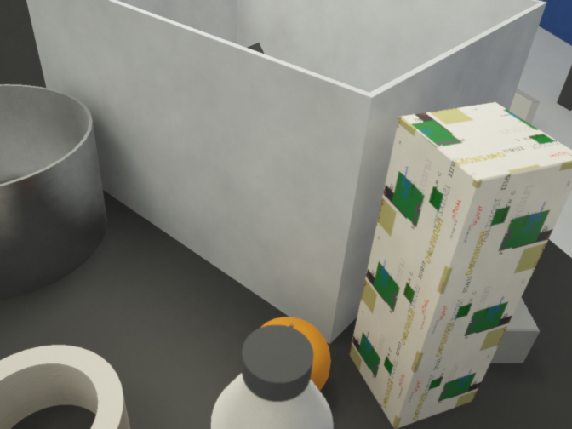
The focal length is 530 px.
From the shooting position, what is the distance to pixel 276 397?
0.704 ft

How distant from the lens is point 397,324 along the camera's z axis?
0.347 meters

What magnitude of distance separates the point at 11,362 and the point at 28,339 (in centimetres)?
7.8

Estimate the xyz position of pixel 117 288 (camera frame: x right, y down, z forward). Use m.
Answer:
(-0.152, 0.067, 0.472)

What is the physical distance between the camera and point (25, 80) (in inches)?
77.84

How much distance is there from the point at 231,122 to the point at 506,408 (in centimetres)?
29.9

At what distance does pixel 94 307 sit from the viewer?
453mm

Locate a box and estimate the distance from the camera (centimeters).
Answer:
[454,252], 27.8 centimeters

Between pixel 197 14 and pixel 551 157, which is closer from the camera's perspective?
pixel 551 157

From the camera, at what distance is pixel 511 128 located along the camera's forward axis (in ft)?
0.973

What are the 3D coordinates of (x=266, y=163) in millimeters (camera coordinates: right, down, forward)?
(-14, -38, 390)

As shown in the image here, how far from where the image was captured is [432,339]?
323 millimetres

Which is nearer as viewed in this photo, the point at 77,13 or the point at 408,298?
the point at 408,298

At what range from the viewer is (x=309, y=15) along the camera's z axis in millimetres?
666

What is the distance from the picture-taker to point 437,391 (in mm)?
369

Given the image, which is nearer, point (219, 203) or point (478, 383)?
point (478, 383)

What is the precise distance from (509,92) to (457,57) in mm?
180

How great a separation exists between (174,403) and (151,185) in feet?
0.715
